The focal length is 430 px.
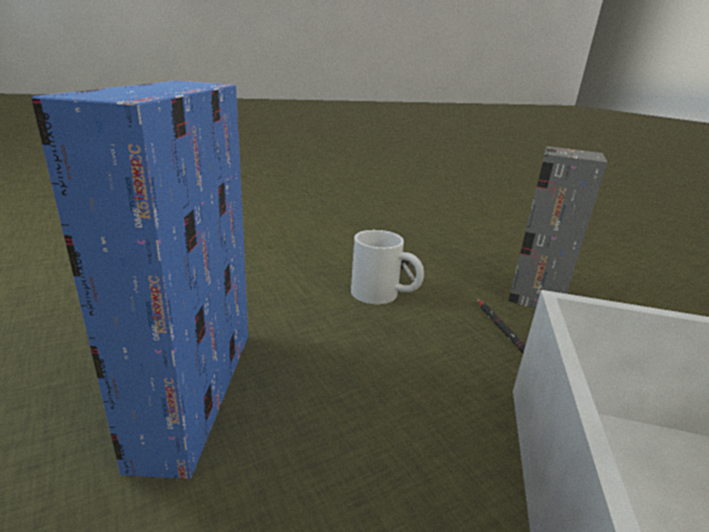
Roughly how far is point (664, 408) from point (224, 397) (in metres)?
0.417

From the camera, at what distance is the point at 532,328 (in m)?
0.414

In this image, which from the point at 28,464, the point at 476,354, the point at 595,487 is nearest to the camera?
the point at 595,487

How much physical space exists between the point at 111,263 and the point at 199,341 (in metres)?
0.103

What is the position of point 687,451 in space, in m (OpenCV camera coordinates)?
(0.299, 0.167, 0.391)

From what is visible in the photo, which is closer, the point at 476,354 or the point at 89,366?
the point at 89,366

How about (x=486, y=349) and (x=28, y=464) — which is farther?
(x=486, y=349)

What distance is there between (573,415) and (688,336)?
19.1cm

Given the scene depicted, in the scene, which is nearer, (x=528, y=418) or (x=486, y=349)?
(x=528, y=418)

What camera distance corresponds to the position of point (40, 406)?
1.293 ft

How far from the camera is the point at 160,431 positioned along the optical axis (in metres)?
0.316

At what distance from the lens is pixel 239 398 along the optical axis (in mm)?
419

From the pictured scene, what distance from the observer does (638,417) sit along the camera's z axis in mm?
419

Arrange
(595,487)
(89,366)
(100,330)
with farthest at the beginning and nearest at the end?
1. (89,366)
2. (100,330)
3. (595,487)

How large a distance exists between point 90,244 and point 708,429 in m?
0.534

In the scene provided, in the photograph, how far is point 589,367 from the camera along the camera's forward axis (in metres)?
0.410

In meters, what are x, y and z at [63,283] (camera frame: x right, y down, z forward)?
(-0.399, 0.024, 0.596)

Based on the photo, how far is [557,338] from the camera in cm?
33.1

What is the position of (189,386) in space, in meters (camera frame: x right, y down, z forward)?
(-0.122, 0.089, 0.321)

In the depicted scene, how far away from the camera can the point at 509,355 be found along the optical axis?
1.677 feet

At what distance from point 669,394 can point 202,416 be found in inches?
16.46

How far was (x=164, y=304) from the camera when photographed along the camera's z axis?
10.63 inches

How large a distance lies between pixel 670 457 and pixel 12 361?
2.087ft
